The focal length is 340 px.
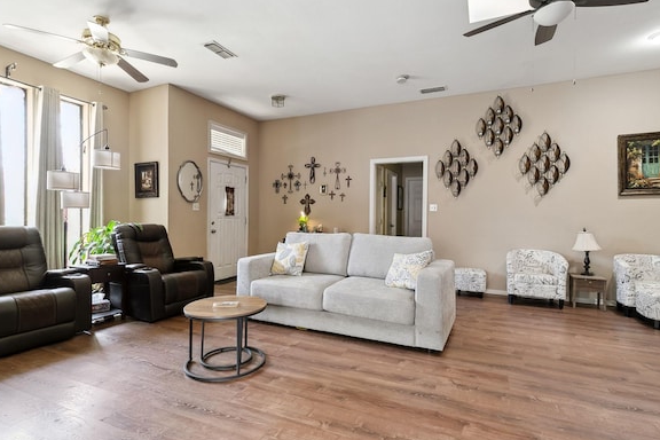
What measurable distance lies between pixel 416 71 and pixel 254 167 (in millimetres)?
3611

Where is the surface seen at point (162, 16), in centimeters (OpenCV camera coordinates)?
(-154, -187, 306)

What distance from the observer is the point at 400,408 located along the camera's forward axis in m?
2.03

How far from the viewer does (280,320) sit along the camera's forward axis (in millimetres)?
3417

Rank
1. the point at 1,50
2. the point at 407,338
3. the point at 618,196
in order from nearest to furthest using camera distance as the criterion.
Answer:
the point at 407,338 → the point at 1,50 → the point at 618,196

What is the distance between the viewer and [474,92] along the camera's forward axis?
4975 mm

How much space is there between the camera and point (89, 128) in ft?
15.2

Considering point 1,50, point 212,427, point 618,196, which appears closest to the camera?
point 212,427

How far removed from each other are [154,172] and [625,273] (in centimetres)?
619

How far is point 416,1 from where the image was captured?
2.82 m

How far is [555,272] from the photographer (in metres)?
4.37

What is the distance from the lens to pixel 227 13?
3.01 m

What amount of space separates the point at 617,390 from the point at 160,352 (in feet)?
11.1

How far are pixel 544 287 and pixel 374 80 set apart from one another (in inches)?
137

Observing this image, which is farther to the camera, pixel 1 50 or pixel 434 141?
pixel 434 141

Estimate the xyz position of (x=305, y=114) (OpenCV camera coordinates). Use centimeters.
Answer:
(-45, -197, 620)

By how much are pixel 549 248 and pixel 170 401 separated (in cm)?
483

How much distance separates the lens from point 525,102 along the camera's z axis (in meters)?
4.74

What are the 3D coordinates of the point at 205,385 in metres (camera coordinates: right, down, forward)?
(-0.84, 1.11, 2.29)

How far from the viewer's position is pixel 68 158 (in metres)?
4.42

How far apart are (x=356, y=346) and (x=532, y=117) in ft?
13.3

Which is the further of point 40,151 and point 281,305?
point 40,151

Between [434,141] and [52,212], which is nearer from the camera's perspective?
[52,212]
